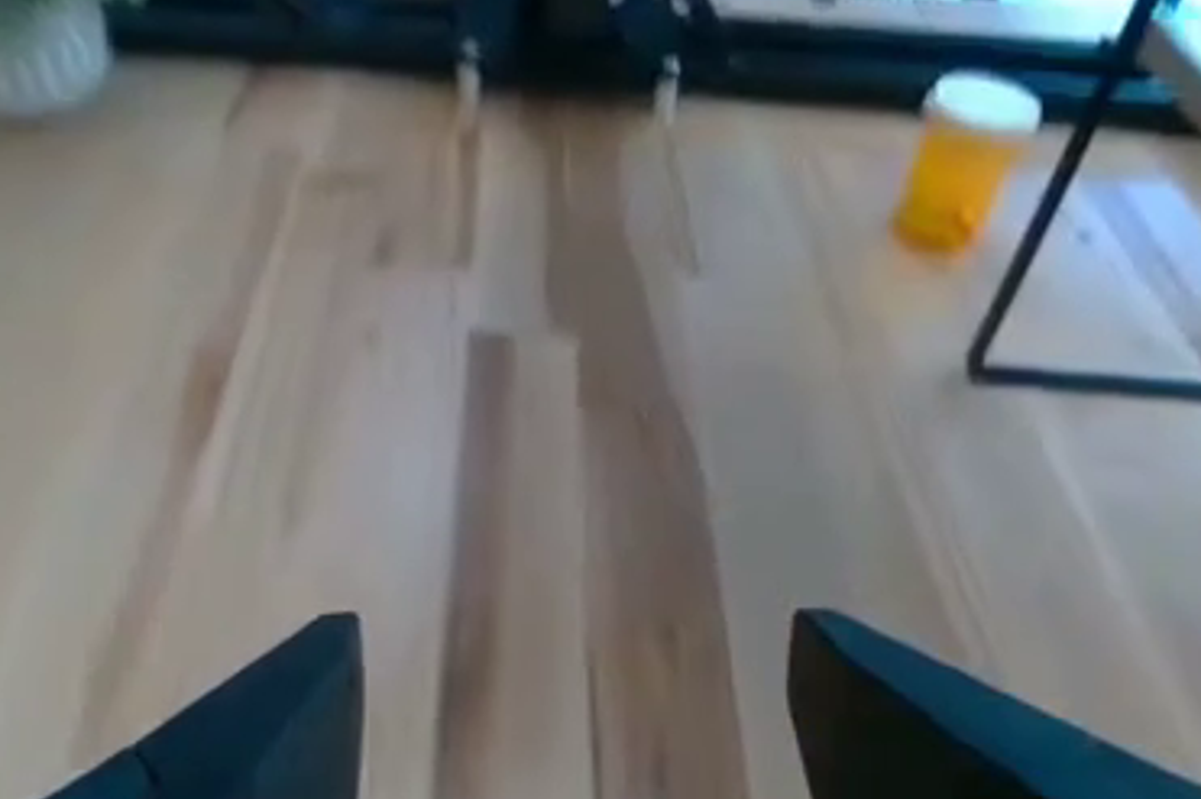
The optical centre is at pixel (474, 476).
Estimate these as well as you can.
Locate the small yellowish bottle in 3D relative to the camera. Output x, y, z in centimetres, where the axes are x right, y down, z forward.
(21.3, -16.3, 45.3)
